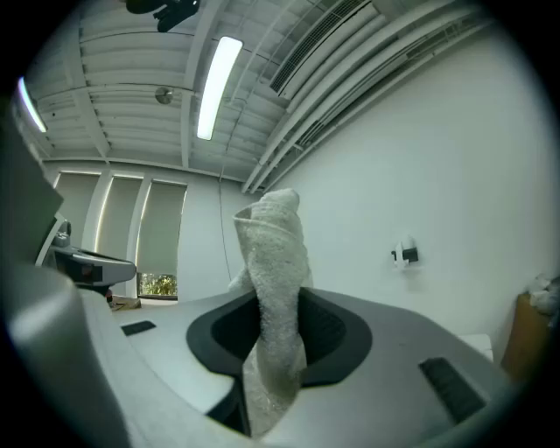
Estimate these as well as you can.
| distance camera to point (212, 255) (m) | 2.204 |
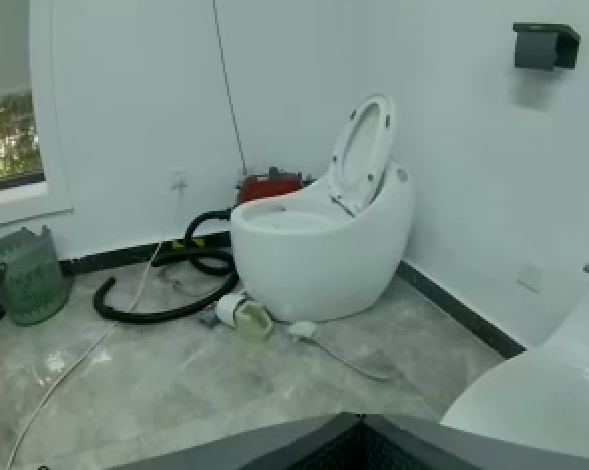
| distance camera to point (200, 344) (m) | 1.102 |
